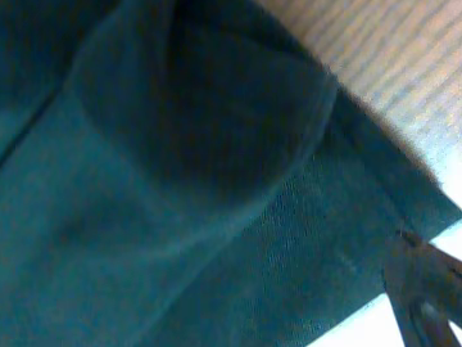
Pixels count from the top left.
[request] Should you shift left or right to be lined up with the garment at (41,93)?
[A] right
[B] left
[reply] B
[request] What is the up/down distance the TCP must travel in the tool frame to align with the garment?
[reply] Up by 1.7 cm
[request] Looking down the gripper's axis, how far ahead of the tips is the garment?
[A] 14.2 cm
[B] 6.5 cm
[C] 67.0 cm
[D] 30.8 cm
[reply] B
